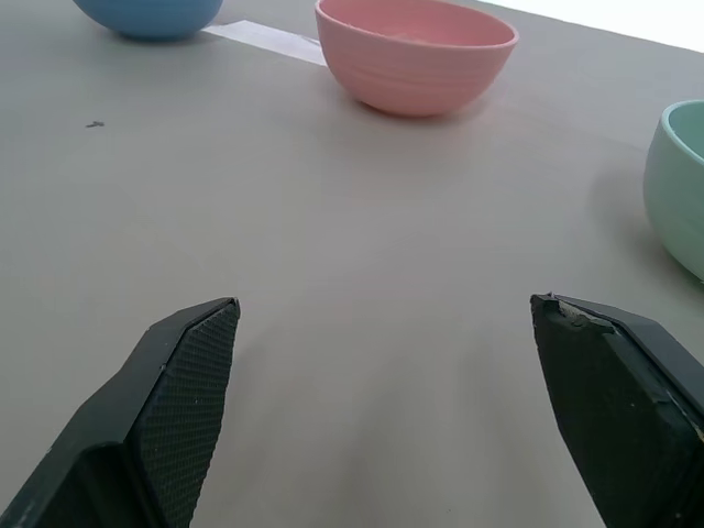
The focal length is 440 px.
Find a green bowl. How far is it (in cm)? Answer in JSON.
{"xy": [673, 186], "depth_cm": 17.1}
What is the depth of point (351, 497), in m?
0.11
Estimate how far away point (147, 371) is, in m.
0.07
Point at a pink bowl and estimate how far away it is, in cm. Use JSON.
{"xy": [409, 57], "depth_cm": 23.4}
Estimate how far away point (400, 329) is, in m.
0.15
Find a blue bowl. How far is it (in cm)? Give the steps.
Location: (135, 19)
Opposite edges: (94, 20), (211, 20)
Size in pixels = 211 - 94 = 117 px
Actual size: about 8.5 cm
Depth = focal length * actual size / size in pixels = 440 * 8.5 / 117 = 32.0 cm
